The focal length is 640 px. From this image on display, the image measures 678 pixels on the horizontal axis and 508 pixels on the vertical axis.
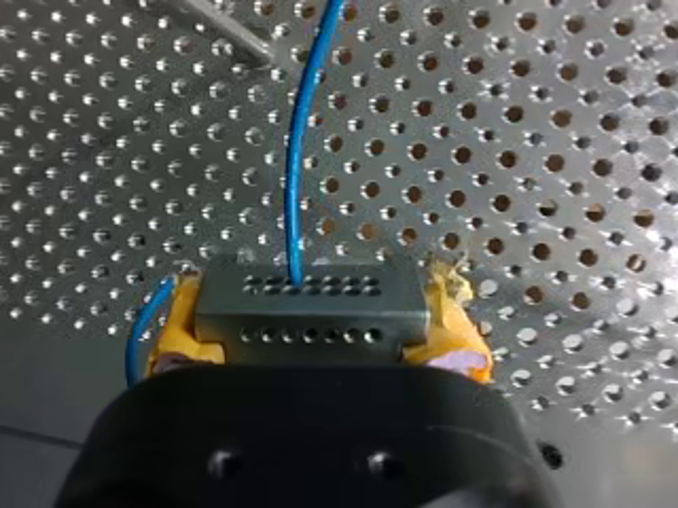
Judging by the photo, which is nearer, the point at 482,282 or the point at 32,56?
the point at 482,282

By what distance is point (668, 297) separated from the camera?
29.6cm

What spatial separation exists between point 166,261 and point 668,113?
25.3cm

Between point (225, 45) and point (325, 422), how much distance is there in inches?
11.08

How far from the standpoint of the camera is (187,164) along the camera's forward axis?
1.099 feet

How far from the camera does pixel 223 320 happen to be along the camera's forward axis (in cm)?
12.0

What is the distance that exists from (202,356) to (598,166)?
9.47 inches

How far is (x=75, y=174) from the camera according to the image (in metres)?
0.35

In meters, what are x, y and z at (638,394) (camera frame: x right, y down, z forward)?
(0.139, 0.066, 0.302)

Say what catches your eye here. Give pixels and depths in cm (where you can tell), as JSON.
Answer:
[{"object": "perforated metal table", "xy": [583, 159], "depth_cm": 29.8}, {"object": "thin blue cable", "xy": [297, 149]}, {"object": "grey metal connector", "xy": [306, 307], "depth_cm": 12.0}]

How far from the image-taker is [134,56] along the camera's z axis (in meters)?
0.34

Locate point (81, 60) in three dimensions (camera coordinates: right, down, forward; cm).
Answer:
(-13.8, -10.4, 34.1)

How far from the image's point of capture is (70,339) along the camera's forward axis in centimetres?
35.5

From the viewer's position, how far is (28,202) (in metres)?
0.35

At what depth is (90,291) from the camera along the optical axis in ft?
1.15

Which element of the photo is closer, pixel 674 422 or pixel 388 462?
pixel 388 462

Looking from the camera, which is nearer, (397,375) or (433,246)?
(397,375)

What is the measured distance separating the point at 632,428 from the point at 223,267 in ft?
0.81
